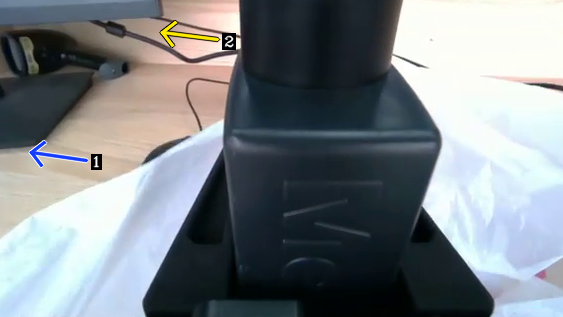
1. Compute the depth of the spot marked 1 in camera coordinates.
About 11.6 inches
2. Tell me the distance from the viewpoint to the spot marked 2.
About 17.5 inches
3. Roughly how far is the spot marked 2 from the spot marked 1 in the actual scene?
About 9.4 inches
